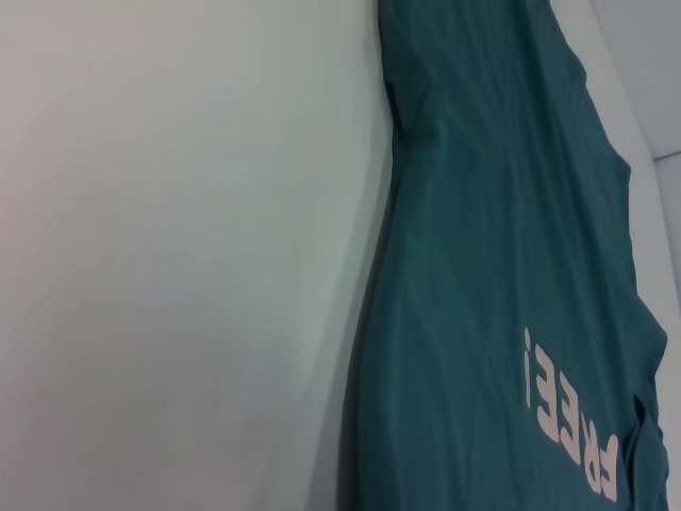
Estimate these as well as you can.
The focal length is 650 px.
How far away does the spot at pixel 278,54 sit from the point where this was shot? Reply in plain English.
About 9.3 inches from the camera.
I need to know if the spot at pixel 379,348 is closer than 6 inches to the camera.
No
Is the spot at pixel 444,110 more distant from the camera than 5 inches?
Yes
